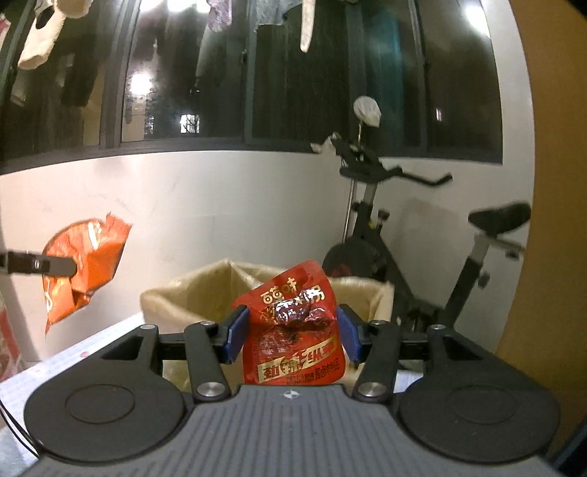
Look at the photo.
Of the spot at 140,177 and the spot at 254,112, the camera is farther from the spot at 254,112.
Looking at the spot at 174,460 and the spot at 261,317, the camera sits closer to the spot at 174,460.
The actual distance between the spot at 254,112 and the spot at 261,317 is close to 148 cm.
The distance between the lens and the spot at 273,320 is 13 cm.
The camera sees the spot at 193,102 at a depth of 122 cm.
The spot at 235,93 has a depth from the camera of 132 cm.
